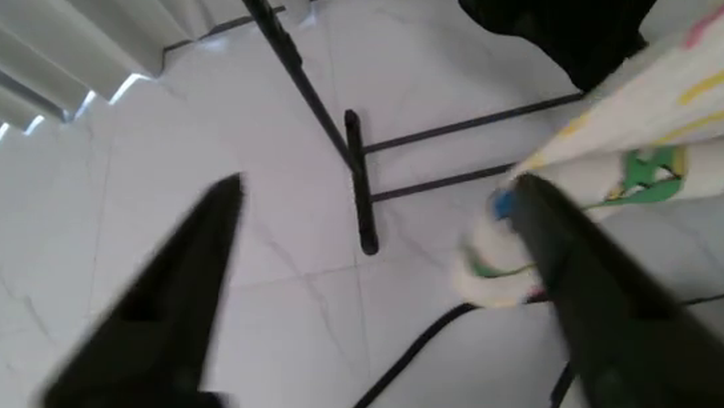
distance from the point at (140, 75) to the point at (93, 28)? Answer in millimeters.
around 224 mm
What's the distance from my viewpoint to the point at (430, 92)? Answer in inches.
around 46.6 in
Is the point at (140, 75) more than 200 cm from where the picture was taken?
no
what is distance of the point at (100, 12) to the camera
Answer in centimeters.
around 126.7 cm
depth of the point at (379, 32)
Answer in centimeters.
around 130.3 cm
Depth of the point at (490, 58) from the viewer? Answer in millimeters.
around 1176 mm
